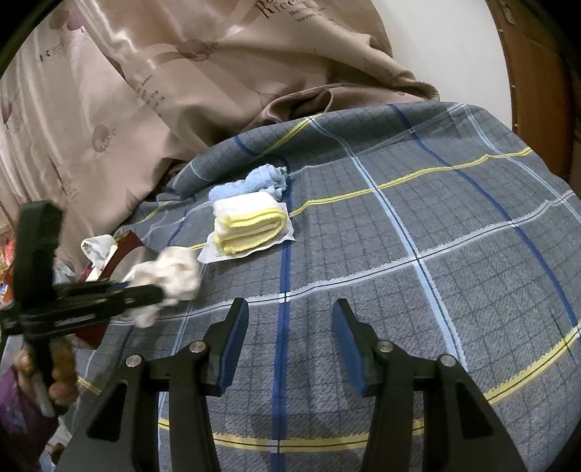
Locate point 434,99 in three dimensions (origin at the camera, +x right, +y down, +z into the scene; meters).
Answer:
(0.268, -0.272, 0.278)

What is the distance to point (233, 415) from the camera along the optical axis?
0.354ft

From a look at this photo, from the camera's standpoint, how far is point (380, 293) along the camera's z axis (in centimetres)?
13.8

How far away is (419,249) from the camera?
147 millimetres

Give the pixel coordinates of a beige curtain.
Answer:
[145,90]

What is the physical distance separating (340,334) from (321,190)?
19.5 cm

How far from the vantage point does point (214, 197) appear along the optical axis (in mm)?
302

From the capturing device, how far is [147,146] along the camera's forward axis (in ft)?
1.35

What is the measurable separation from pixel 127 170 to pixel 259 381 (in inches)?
23.02

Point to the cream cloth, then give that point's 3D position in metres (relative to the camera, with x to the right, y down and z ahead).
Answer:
(170,272), at (-0.111, 0.024, 0.188)

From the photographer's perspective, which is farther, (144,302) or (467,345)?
(144,302)

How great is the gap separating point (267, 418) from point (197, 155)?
0.41 m

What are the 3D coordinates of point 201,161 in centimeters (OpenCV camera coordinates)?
(-15.7, -15.4, 35.8)

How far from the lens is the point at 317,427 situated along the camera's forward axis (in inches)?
3.53

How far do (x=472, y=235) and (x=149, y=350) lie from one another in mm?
309

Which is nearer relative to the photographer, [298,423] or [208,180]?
[298,423]

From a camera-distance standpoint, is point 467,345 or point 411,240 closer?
point 467,345

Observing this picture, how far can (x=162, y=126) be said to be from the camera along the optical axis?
39.0 centimetres

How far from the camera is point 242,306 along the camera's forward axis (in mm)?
109
